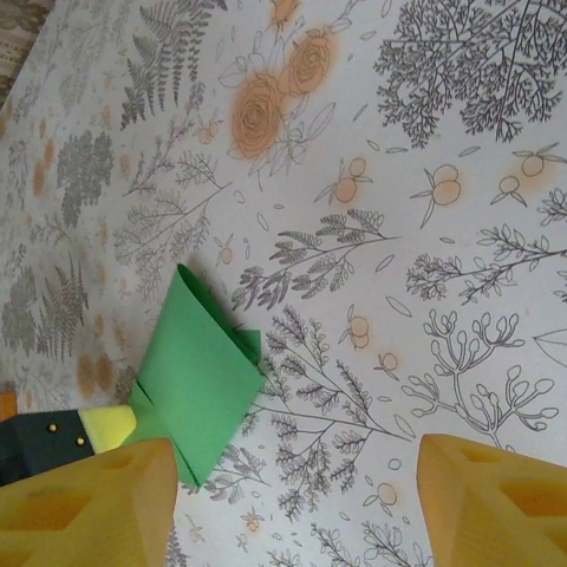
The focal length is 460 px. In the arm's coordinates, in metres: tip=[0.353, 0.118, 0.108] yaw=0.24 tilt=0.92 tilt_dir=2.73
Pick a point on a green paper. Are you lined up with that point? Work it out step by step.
Green paper: pixel (200, 380)
Spot straight below the gripper: (492, 394)
Error right in the image ~ -0.164 m
Error up in the image ~ -0.008 m (measured parallel to the ground, though from here the point appears above the landing spot)
Image right, in the arm's axes = (cos(yaw), sin(yaw)) = (cos(0.24), sin(0.24)) = (0.971, 0.238)
Image up, in the arm's axes = (-sin(yaw), cos(yaw)) = (-0.238, 0.971)
Move = error right * image right + error up * image up = -0.164 * (0.971, 0.238) + (-0.008) * (-0.238, 0.971) = (-0.157, -0.047) m
Goal = tip + move = (0.353, 0.118) + (-0.157, -0.047) = (0.196, 0.071) m
Length of the move = sqrt((-0.157)**2 + (-0.047)**2) = 0.164 m
Lined up (within 0.02 m)? 0.164 >= 0.02, so no
